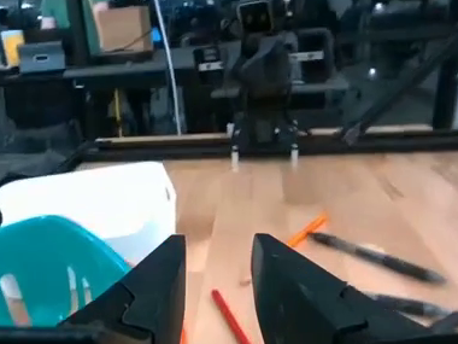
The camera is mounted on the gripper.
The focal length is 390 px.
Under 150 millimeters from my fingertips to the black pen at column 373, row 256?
Nope
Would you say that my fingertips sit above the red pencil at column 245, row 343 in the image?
Yep
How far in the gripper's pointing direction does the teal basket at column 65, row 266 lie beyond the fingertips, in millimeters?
190 millimeters
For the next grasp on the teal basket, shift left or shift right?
Left
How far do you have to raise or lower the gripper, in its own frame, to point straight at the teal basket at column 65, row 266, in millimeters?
Down: 123 millimeters
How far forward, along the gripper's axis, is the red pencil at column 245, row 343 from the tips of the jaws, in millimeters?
151 millimeters
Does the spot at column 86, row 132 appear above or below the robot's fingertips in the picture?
Above
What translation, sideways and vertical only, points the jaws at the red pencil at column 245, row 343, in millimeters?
Right: 37 millimeters; down: 169 millimeters
